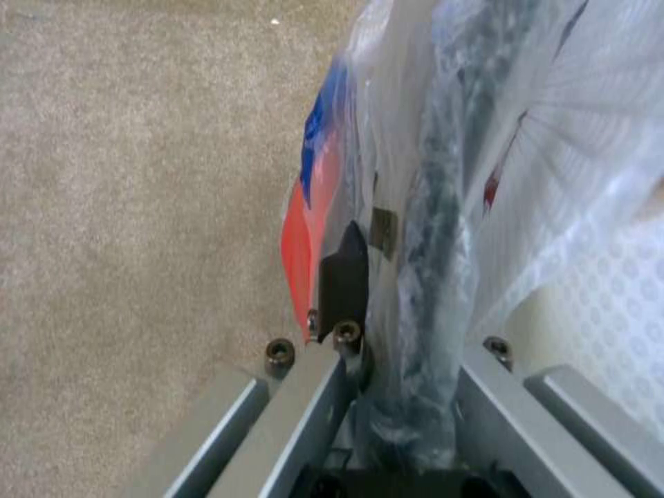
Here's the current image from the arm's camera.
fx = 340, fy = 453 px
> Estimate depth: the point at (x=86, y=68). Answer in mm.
approximately 428 millimeters
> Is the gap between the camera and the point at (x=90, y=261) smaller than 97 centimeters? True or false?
true
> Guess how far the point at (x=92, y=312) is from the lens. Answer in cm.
approximately 38.4 centimeters
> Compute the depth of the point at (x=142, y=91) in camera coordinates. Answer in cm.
approximately 43.8 centimeters
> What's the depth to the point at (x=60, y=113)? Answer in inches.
approximately 16.2 inches
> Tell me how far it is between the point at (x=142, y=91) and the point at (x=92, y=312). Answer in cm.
approximately 21.8 centimeters
